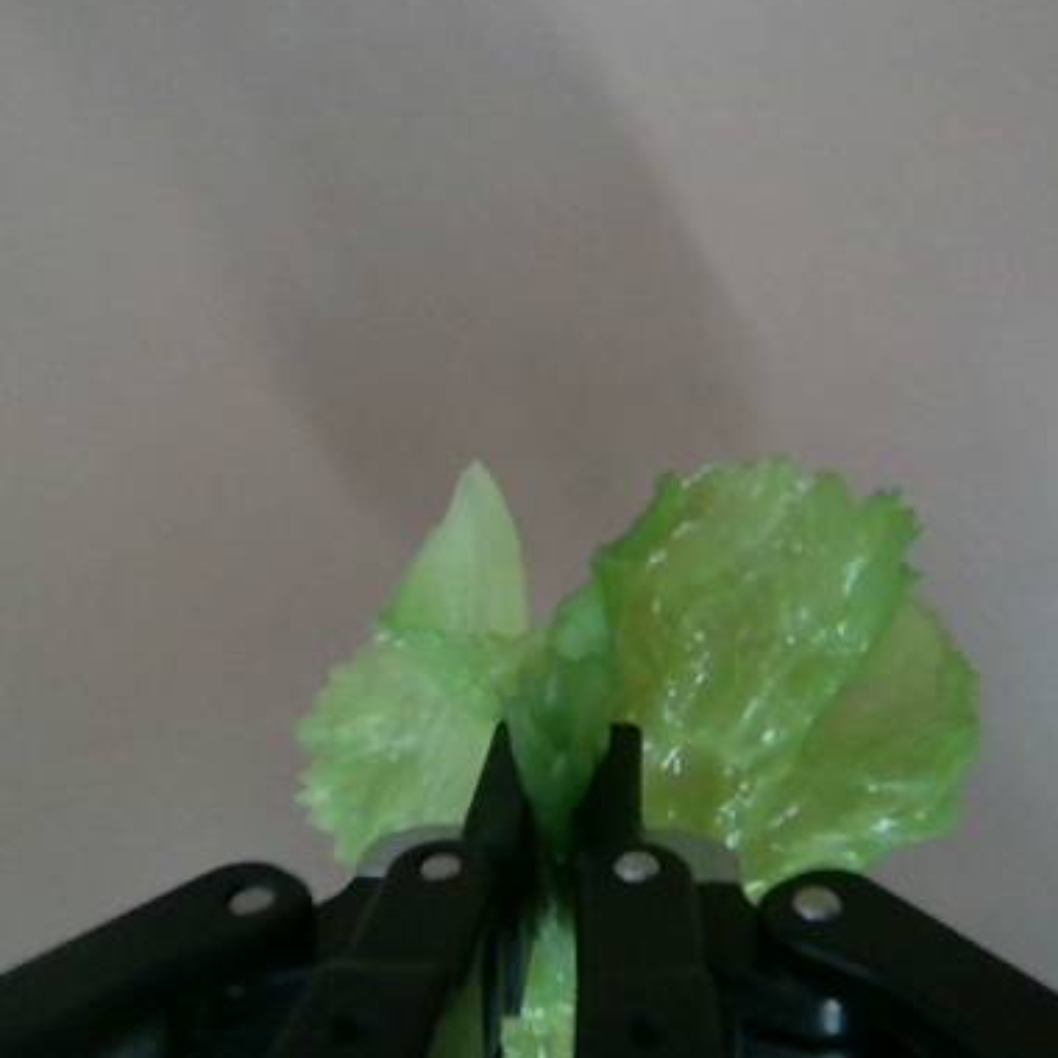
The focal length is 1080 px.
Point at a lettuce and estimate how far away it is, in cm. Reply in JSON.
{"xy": [750, 627], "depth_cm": 16.4}
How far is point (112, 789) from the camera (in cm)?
34.9
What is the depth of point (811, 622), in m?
0.17
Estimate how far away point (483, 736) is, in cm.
17.2
